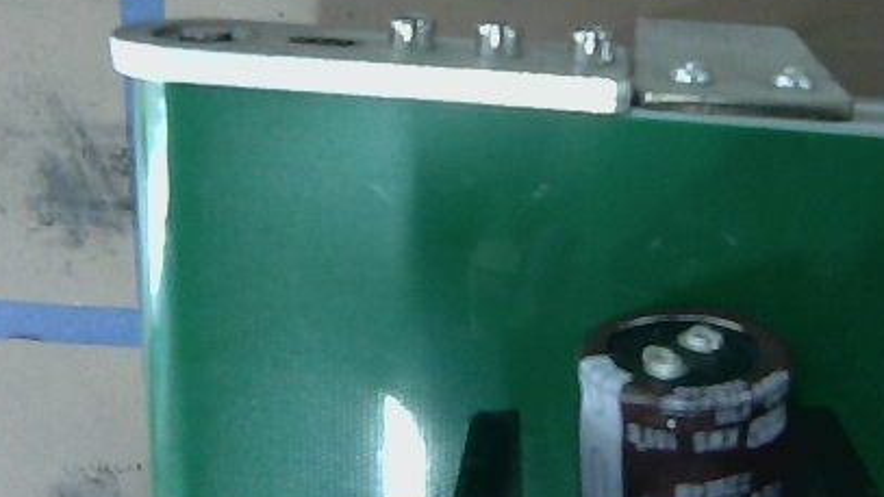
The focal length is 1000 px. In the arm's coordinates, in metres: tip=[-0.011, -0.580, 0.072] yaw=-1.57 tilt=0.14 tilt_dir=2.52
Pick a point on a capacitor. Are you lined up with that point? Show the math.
Capacitor: pixel (683, 389)
Spot straight below the gripper: (648, 470)
Error right in the image ~ 0.004 m
Error up in the image ~ 0.025 m
Image right, in the arm's axes = (cos(yaw), sin(yaw)) = (cos(-1.57), sin(-1.57)) = (0.001, -1.000)
Image up, in the arm's axes = (-sin(yaw), cos(yaw)) = (1.000, 0.001)
Move = error right * image right + error up * image up = 0.004 * (0.001, -1.000) + 0.025 * (1.000, 0.001) = (0.025, -0.004) m
New position = tip + move = (-0.011, -0.580) + (0.025, -0.004) = (0.014, -0.584) m
Length of the move = sqrt(0.025**2 + (-0.004)**2) = 0.025 m
Lined up (within 0.02 m)? 0.025 >= 0.02, so no
